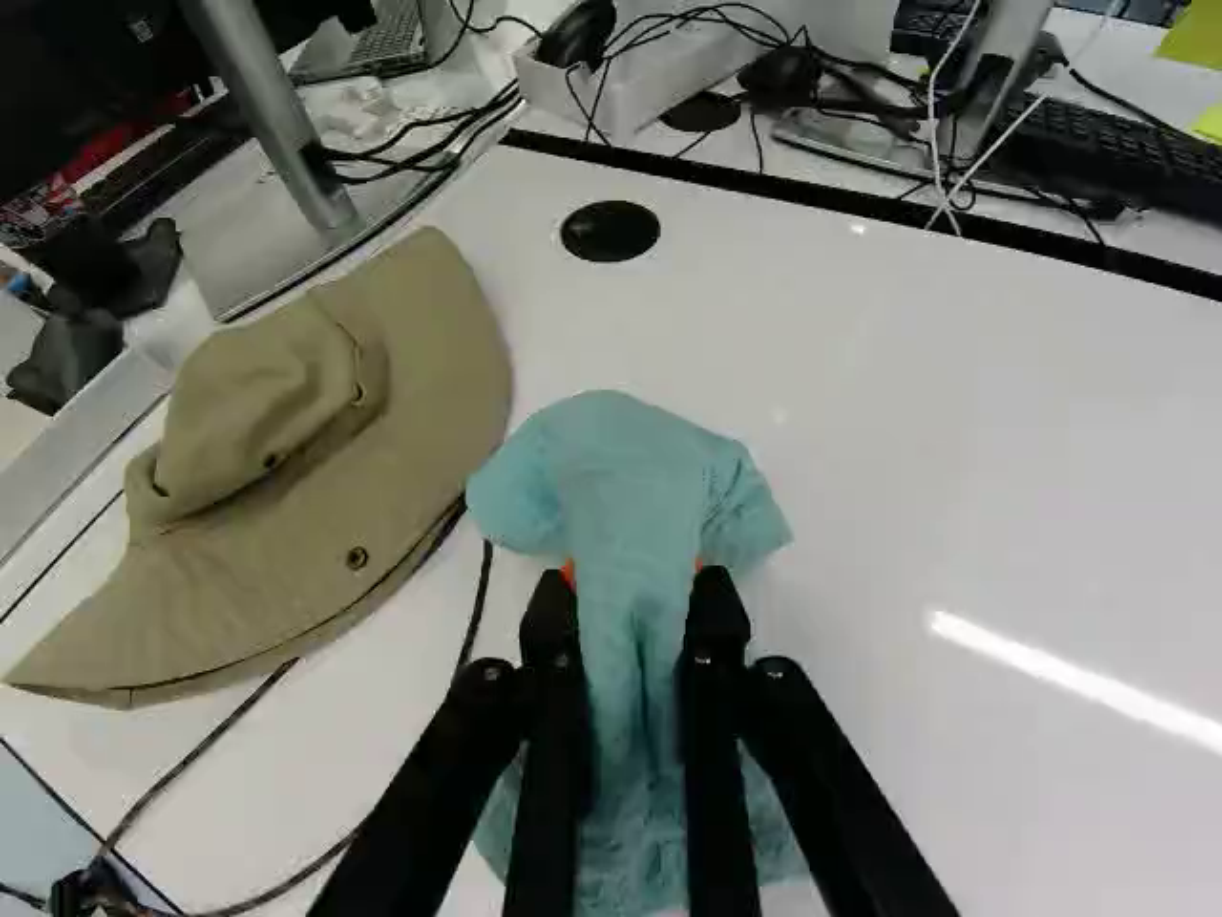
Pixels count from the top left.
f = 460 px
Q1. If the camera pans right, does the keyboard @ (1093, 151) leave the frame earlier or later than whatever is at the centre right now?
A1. later

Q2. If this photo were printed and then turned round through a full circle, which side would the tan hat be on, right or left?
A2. left

